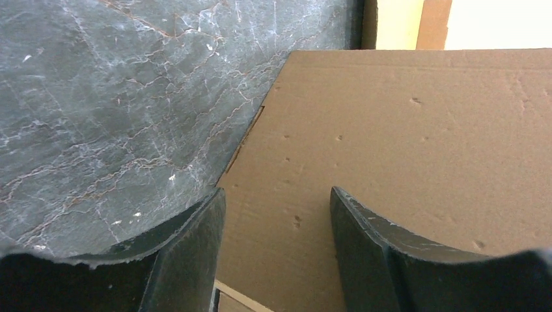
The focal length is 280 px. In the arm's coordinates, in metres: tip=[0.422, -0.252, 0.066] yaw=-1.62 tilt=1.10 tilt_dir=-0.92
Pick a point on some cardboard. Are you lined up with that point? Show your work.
Cardboard: at (414, 127)
Where the gripper would land if it went straight down: (203, 173)
Gap right in the image ≈ 0.061 m
Gap up in the image ≈ 0.031 m
Image right, in the arm's axes = (cos(yaw), sin(yaw)) = (cos(-1.62), sin(-1.62)) = (-0.049, -0.999)
Image up, in the arm's axes = (-sin(yaw), cos(yaw)) = (0.999, -0.049)
Move = gap right * image right + gap up * image up = 0.061 * (-0.049, -0.999) + 0.031 * (0.999, -0.049) = (0.028, -0.062) m
Goal = tip + move = (0.422, -0.252) + (0.028, -0.062) = (0.450, -0.314) m
Distance to move = sqrt(0.028^2 + (-0.062)^2) = 0.068 m
Lined up (within 0.02 m)? 0.068 >= 0.02, so no
